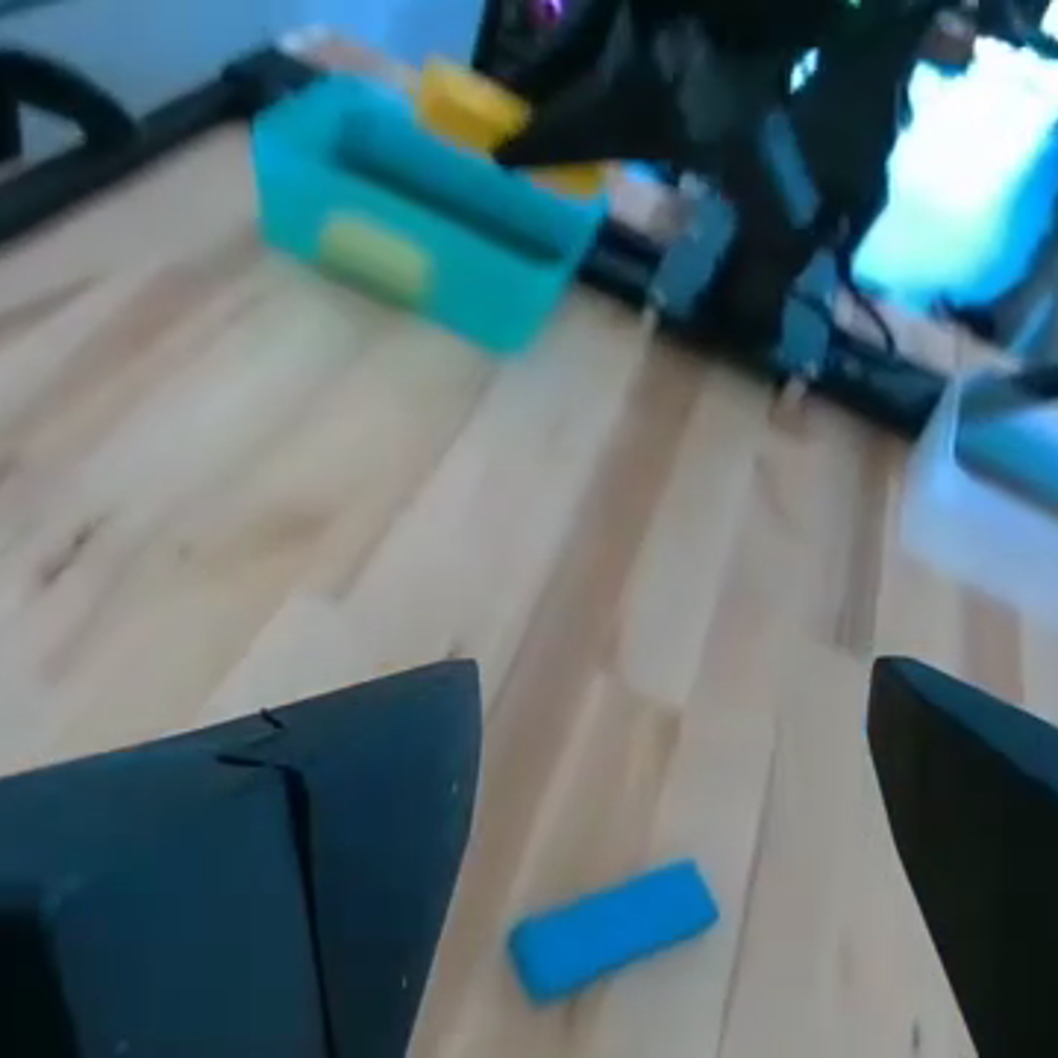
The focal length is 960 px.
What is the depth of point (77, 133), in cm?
53.7
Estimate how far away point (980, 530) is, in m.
0.541
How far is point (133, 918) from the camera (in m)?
0.043
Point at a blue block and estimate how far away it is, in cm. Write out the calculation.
Location: (615, 927)
Edges: (595, 893), (628, 962)
Span in pixels = √((628 - 595)² + (962 - 893)²) = 76 px
Real span ≈ 2.5 cm
Distance from the camera = focal length · real span / span in pixels = 960 · 2.5 / 76 = 31.6 cm
